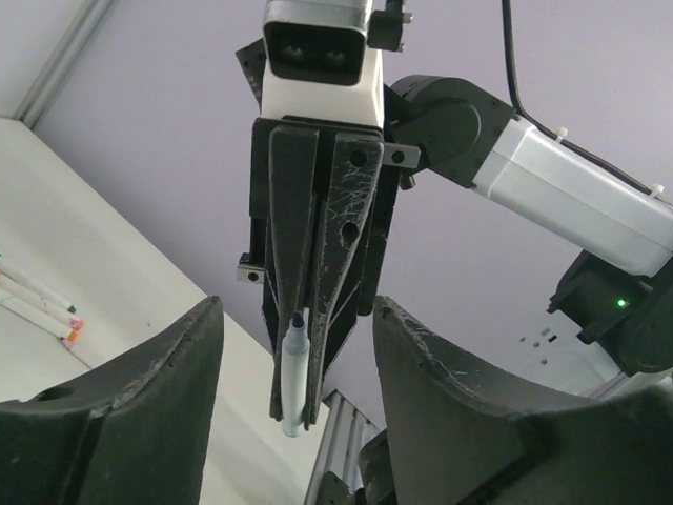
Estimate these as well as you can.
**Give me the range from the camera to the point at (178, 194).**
762 mm

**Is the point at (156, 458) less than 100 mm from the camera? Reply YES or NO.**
YES

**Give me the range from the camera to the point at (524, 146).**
311 mm

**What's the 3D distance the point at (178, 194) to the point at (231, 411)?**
397 mm

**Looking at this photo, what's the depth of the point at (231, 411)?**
541 mm

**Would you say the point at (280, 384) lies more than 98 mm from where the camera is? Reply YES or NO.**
YES

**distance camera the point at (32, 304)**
427 mm

